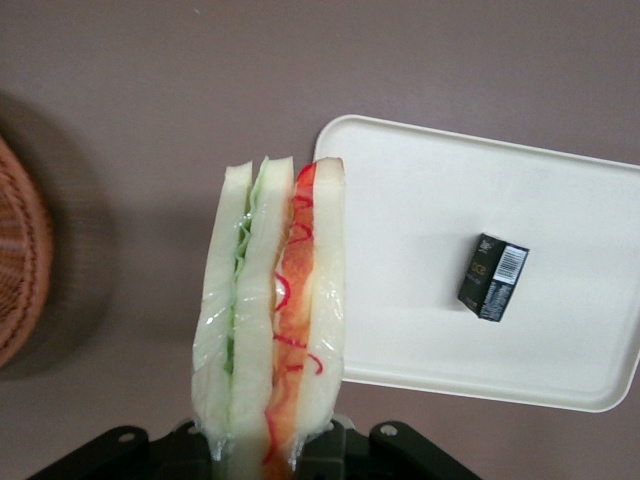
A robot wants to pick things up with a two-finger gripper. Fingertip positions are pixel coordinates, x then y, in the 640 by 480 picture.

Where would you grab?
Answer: [[379, 95], [382, 149]]

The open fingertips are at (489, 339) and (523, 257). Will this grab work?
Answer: No

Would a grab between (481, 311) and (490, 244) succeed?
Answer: No

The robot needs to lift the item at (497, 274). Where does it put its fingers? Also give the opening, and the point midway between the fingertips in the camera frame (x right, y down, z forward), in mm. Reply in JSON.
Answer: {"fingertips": [[469, 315], [504, 231]], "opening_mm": 89, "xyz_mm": [160, 29, 378]}

